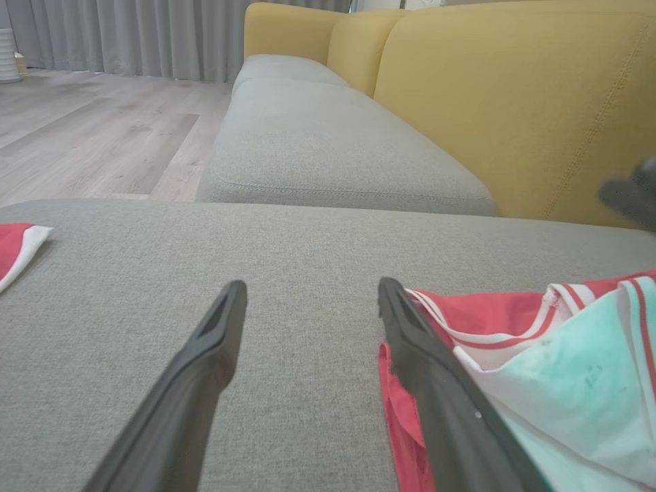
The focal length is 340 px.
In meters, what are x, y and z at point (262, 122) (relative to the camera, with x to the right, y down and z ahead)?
(-0.151, -0.281, 0.764)

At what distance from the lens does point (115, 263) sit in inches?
10.52

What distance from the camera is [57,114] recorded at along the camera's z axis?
1.835 metres

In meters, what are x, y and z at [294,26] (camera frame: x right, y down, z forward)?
(-0.247, -1.590, 2.448)

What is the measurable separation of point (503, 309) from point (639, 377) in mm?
72

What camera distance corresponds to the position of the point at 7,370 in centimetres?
17.4

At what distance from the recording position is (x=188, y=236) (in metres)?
0.318

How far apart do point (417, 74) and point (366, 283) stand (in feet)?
3.473

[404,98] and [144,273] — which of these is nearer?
[144,273]

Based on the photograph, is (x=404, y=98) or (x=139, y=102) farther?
(x=139, y=102)

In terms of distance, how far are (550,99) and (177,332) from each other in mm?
709

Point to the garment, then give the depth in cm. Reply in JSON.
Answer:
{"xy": [556, 356], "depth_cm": 16.6}

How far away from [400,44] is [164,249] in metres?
1.300

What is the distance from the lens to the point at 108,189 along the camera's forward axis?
1.164 m

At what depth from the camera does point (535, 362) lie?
6.37 inches

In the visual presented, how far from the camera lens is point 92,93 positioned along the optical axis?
233.1cm

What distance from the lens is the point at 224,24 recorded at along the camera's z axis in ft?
10.225

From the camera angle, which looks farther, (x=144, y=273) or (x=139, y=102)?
(x=139, y=102)
